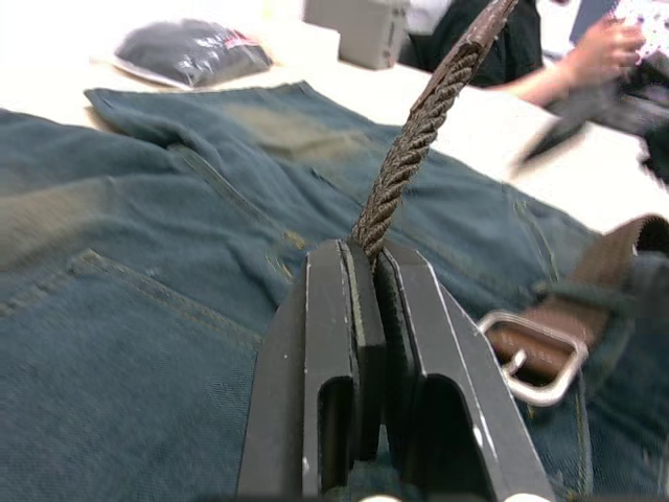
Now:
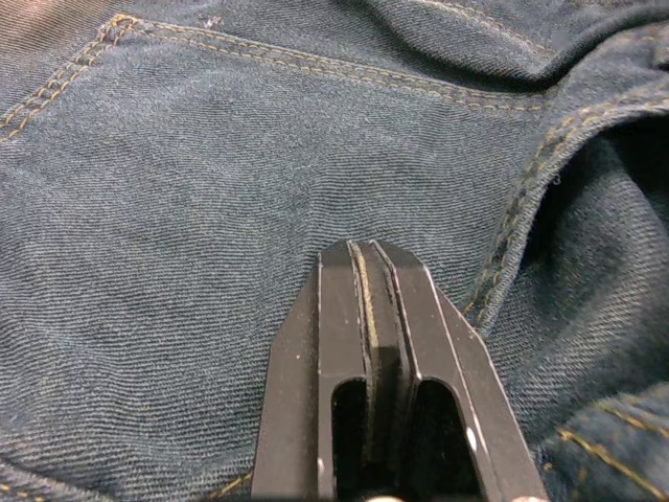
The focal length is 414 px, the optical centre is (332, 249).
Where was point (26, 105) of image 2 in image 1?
out of view
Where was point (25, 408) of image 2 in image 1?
out of view
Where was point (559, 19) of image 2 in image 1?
hidden
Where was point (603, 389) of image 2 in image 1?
out of view
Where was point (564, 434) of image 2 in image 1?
out of view
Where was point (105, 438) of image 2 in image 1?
out of view
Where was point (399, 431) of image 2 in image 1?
on the gripper
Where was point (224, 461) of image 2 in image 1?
out of view
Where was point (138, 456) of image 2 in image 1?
out of view
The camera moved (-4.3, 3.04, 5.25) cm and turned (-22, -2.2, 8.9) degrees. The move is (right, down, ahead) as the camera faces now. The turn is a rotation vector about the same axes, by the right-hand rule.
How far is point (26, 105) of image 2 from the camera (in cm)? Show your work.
Match in image 1: out of view, so can't triangulate
Estimated depth ≈ 13.3 cm
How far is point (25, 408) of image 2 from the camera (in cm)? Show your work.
Match in image 1: out of view, so can't triangulate
Estimated depth ≈ 7.6 cm
